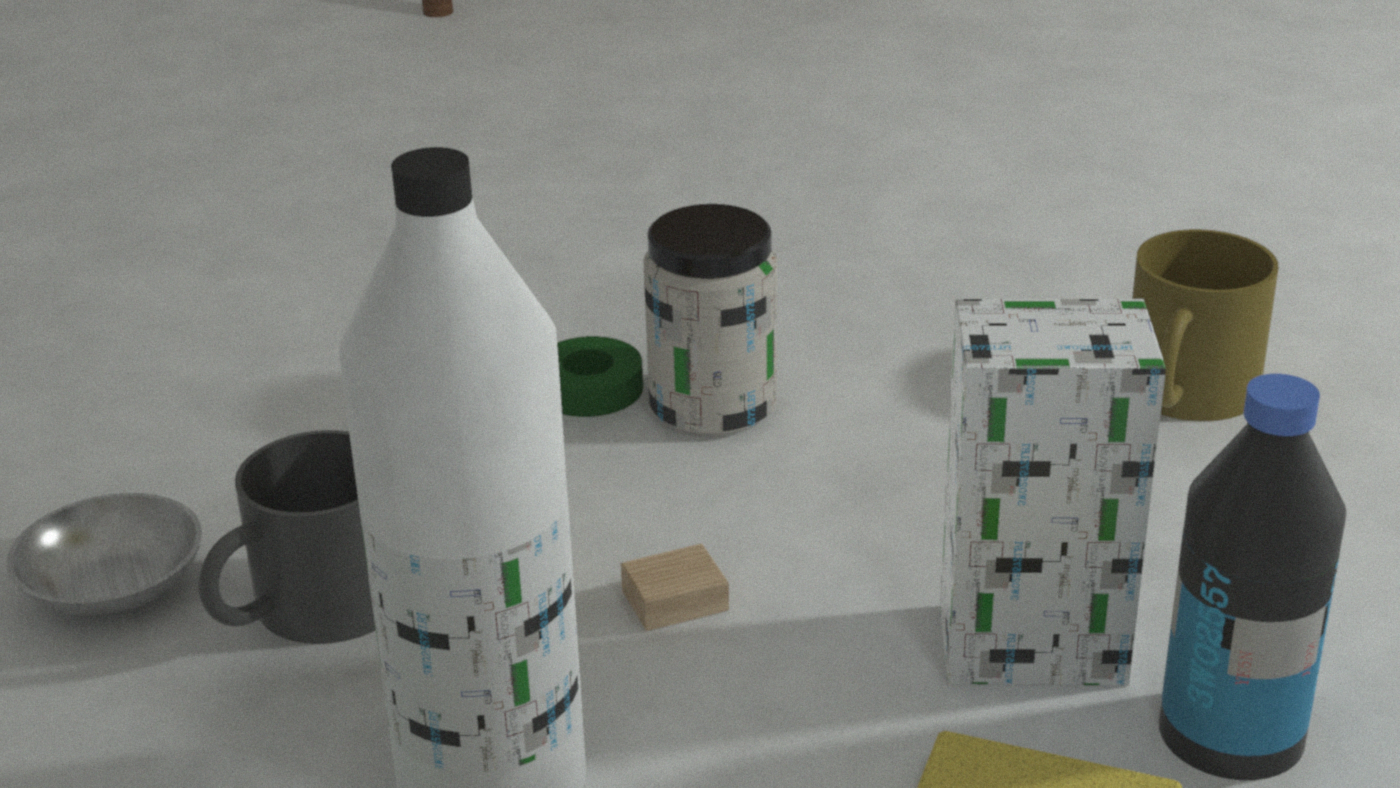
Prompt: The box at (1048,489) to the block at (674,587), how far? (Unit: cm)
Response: 20.9

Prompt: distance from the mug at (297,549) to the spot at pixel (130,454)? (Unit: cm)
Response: 23.8

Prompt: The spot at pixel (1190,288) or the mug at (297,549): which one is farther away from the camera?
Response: spot at pixel (1190,288)

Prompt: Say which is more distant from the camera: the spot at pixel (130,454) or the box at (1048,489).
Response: spot at pixel (130,454)

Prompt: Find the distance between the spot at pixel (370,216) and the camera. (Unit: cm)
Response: 143.4

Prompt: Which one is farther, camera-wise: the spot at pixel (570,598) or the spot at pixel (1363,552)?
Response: spot at pixel (1363,552)

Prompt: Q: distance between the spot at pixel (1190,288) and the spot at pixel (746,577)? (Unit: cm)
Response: 31.4

